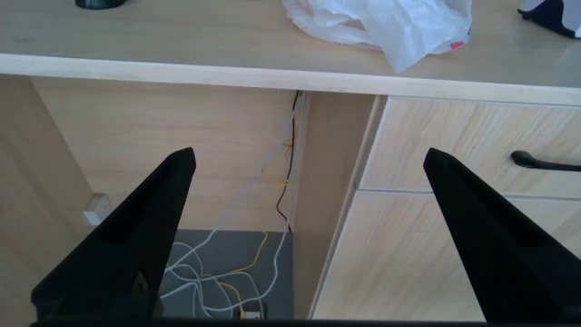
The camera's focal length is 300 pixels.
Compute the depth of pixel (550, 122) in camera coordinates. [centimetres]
30.2cm.
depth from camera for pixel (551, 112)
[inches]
11.6in.
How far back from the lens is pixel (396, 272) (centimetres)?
52.1cm.
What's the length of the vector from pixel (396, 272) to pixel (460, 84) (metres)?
0.362m.
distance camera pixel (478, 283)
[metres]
0.094m.
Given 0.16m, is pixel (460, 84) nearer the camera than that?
No.
